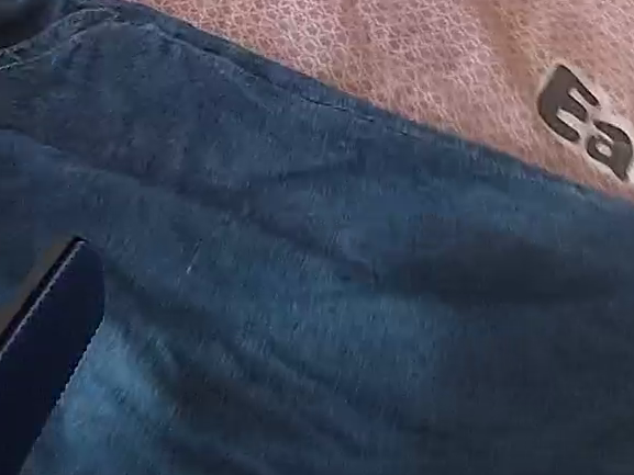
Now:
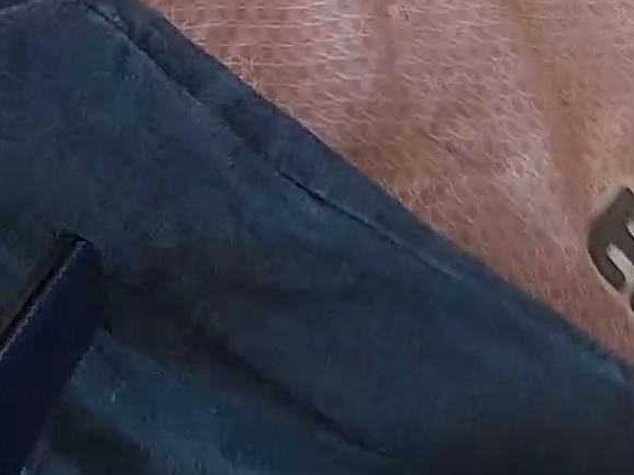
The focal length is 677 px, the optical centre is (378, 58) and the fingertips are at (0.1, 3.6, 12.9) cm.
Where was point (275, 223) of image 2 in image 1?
[287, 120]
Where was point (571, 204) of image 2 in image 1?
[517, 83]
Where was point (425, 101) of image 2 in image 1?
[382, 27]
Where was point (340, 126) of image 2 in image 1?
[321, 55]
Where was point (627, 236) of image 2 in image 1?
[571, 101]
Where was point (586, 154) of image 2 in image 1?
[522, 47]
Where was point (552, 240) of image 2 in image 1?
[507, 111]
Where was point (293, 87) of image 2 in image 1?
[281, 37]
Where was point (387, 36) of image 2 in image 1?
out of view
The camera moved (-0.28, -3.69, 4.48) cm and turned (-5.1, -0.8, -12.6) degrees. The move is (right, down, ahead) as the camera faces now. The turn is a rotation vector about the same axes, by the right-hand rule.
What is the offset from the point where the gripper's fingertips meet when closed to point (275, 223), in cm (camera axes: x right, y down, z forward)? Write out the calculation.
Same point in image 1: (287, 120)
Lens distortion: small
Corrected for the turn = (287, 120) rotated by (5.1, 0.8, 12.6) degrees = (292, 40)
Shift in y = 40 - 223 = -183 px
Pixels from centre = 40 - 58 = -18 px
Depth = (focal length * move down - pixels from centre * move ahead) / shift = (677 * (-3.69) - (-18) * 4.48) / (-183) = (-2498.13 - (-80.64)) / (-183) = -2417.49 / (-183) = 13.2 cm
Right of the camera = (x - centre x) * depth / focal length = (275 - 378) * 13.2 / 677 = -2.0 cm
Down from the camera = (y - centre y) * depth / focal length = (223 - 58) * 13.2 / 677 = 3.2 cm
Offset = (right, down, depth) - fingertips = (-2.0, 3.2, 13.2) - (0.1, 3.6, 12.9) = (-2.1, -0.4, 0.3) cm
If I closed now, would that point be between the fingertips? maybe
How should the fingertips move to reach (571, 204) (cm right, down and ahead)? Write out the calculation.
Same point in image 1: (517, 83)
Lens distortion: small
Corrected for the turn = (517, 83) rotated by (5.1, 0.8, 12.6) degrees = (524, 54)
Shift in y = 54 - 204 = -150 px
Pixels from centre = 54 - 58 = -4 px
Depth = (focal length * move down - pixels from centre * move ahead) / shift = (677 * (-3.69) - (-4) * 4.48) / (-150) = (-2498.13 - (-17.92)) / (-150) = -2480.21 / (-150) = 16.5 cm
Right of the camera ≈ 4.9 cm
Down from the camera ≈ 3.7 cm
Offset = (right, down, depth) - fingertips = (4.9, 3.7, 16.5) - (0.1, 3.6, 12.9) = (4.8, 0.1, 3.6) cm
If I closed now, would that point be between the fingertips? no
